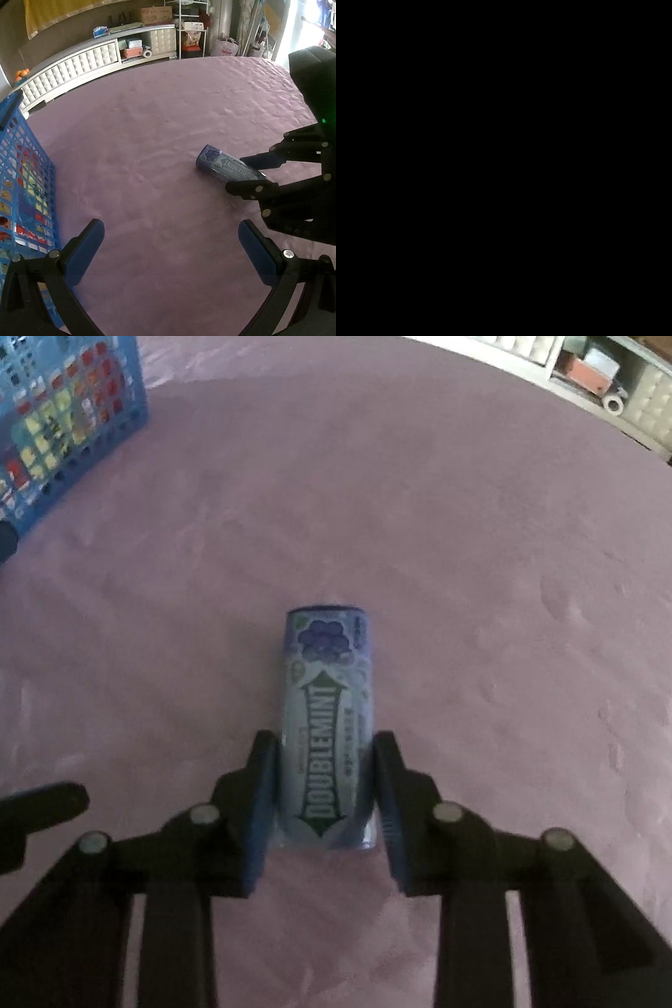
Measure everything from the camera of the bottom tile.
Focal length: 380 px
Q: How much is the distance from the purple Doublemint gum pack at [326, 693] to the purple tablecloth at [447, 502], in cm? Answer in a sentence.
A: As the crow flies, the purple Doublemint gum pack at [326, 693] to the purple tablecloth at [447, 502] is 13.2 centimeters.
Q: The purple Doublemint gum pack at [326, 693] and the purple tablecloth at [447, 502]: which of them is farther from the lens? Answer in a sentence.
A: Between the purple Doublemint gum pack at [326, 693] and the purple tablecloth at [447, 502], the more distant from the lens is the purple tablecloth.
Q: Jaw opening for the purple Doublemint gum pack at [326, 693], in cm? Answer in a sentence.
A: Edge to edge, the purple Doublemint gum pack at [326, 693] spans 3.0 centimeters.
